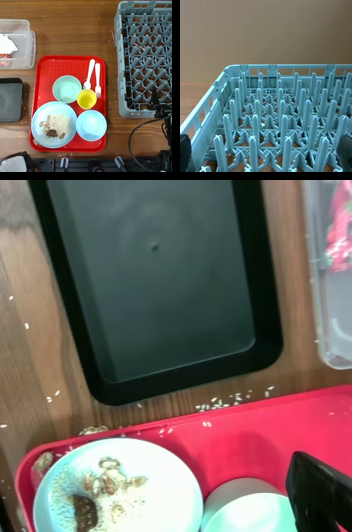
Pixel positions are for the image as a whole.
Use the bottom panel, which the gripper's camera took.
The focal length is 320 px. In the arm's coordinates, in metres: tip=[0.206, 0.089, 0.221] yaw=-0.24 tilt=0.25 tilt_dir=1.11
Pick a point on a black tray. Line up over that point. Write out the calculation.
Black tray: at (155, 278)
Going straight down, the gripper lands at: (121, 341)
Gap right in the picture ≈ 0.033 m
Gap up in the picture ≈ 0.065 m
Picture right, in the arm's axes = (cos(yaw), sin(yaw)) = (cos(-0.24), sin(-0.24)) = (0.971, -0.238)
Picture up, in the arm's axes = (-sin(yaw), cos(yaw)) = (0.238, 0.971)
Move = gap right × picture right + gap up × picture up = 0.033 × (0.971, -0.238) + 0.065 × (0.238, 0.971) = (0.048, 0.055) m
Goal = tip + move = (0.206, 0.089) + (0.048, 0.055) = (0.254, 0.144) m
Distance to move = √(0.048² + 0.055²) = 0.073 m
Lined up before moving (within 0.02 m)? 0.073 ≥ 0.02, so no
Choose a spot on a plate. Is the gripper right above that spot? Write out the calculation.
Plate: at (116, 493)
Going straight down, the gripper lands at: (121, 341)
Gap right in the picture ≈ -0.006 m
Gap up in the picture ≈ -0.170 m
Picture right, in the arm's axes = (cos(yaw), sin(yaw)) = (cos(-0.24), sin(-0.24)) = (0.971, -0.238)
Picture up, in the arm's axes = (-sin(yaw), cos(yaw)) = (0.238, 0.971)
Move = gap right × picture right + gap up × picture up = -0.006 × (0.971, -0.238) + (-0.170) × (0.238, 0.971) = (-0.046, -0.164) m
Goal = tip + move = (0.206, 0.089) + (-0.046, -0.164) = (0.160, -0.075) m
Distance to move = √((-0.046)² + (-0.164)²) = 0.170 m
Lined up (within 0.02 m)? 0.170 ≥ 0.02, so no
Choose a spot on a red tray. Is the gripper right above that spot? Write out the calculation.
Red tray: at (292, 423)
Going straight down, the gripper lands at: (121, 341)
Gap right in the picture ≈ 0.193 m
Gap up in the picture ≈ -0.093 m
Picture right, in the arm's axes = (cos(yaw), sin(yaw)) = (cos(-0.24), sin(-0.24)) = (0.971, -0.238)
Picture up, in the arm's axes = (-sin(yaw), cos(yaw)) = (0.238, 0.971)
Move = gap right × picture right + gap up × picture up = 0.193 × (0.971, -0.238) + (-0.093) × (0.238, 0.971) = (0.165, -0.136) m
Goal = tip + move = (0.206, 0.089) + (0.165, -0.136) = (0.371, -0.047) m
Distance to move = √(0.165² + (-0.136)²) = 0.214 m
Lined up (within 0.02 m)? 0.214 ≥ 0.02, so no
